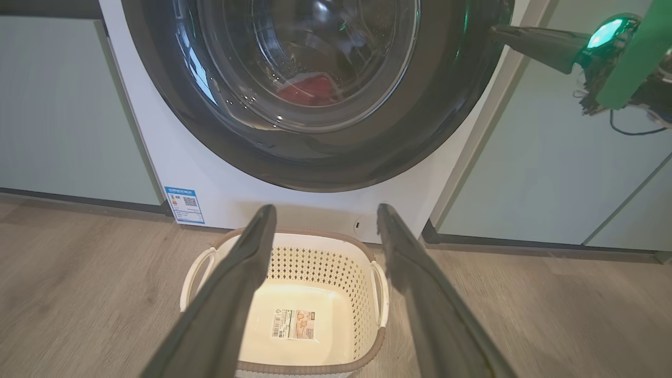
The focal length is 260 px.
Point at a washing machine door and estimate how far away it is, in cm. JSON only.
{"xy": [420, 121], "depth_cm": 40.7}
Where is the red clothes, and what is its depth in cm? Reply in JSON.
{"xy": [310, 89], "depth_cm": 43.9}
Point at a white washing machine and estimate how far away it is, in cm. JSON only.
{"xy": [172, 167], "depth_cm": 53.7}
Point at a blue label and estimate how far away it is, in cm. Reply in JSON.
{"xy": [184, 205], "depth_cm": 60.8}
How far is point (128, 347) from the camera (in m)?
0.46
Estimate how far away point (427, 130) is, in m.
0.41
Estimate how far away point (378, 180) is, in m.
0.43
